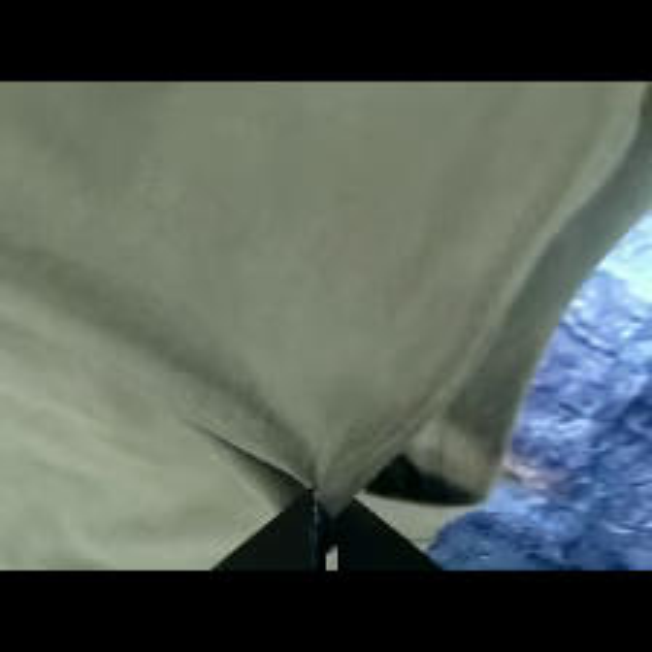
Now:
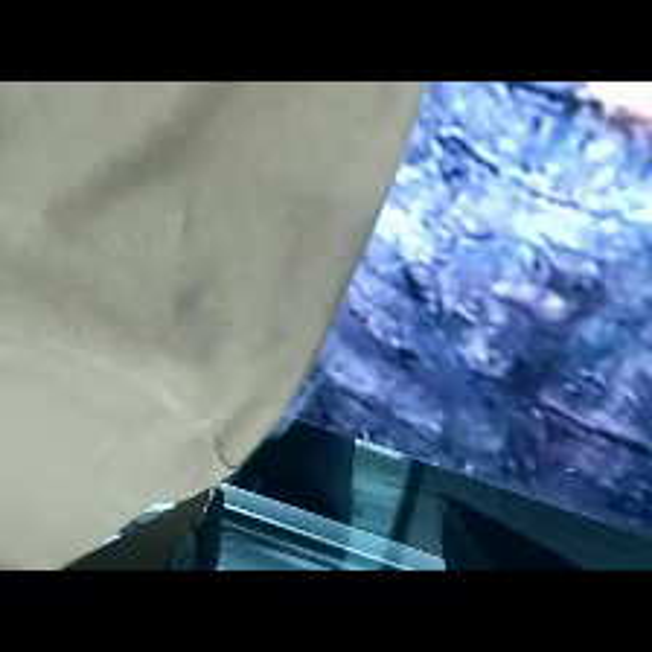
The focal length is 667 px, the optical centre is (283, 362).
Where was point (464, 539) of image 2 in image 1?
on the gripper
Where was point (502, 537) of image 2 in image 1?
on the gripper
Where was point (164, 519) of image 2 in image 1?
on the gripper
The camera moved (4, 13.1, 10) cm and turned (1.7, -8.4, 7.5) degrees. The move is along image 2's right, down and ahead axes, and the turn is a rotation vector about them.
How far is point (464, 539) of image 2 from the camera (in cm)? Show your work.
In image 1: it moves with the camera, so can't triangulate
Estimated depth ≈ 16.5 cm
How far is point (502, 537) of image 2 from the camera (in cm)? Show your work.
In image 1: it moves with the camera, so can't triangulate
Estimated depth ≈ 15.3 cm
